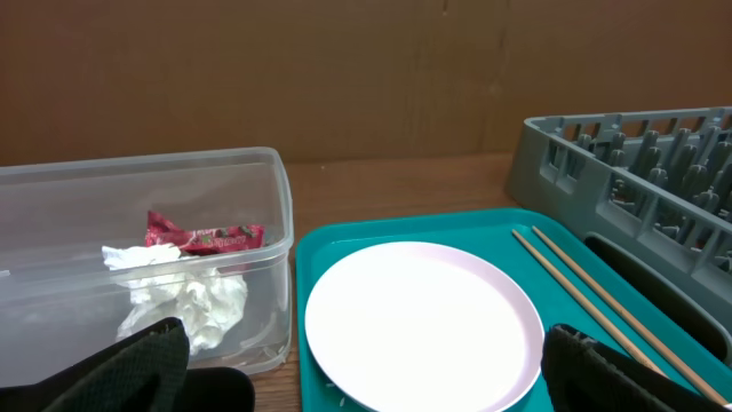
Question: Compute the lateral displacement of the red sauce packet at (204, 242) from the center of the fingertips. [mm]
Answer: It comes to 150 millimetres to the left.

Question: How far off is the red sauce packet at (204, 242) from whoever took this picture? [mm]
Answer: 341 millimetres or so.

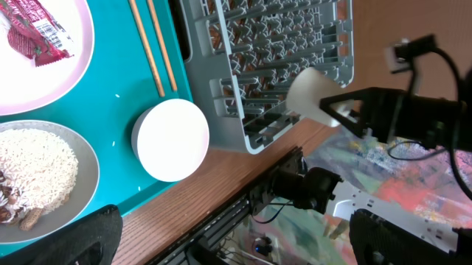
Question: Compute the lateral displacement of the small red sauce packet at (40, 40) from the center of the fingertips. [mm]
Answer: It comes to 197 millimetres to the left.

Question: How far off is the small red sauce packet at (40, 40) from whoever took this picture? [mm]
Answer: 238 millimetres or so.

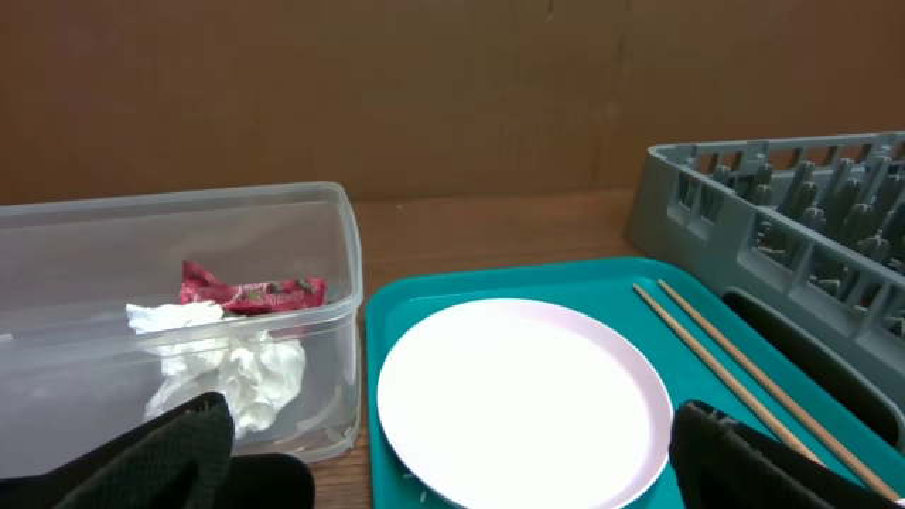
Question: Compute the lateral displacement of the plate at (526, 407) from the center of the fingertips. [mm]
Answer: It comes to 48 millimetres to the right.

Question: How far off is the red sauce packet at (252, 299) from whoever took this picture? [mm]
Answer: 341 millimetres or so.

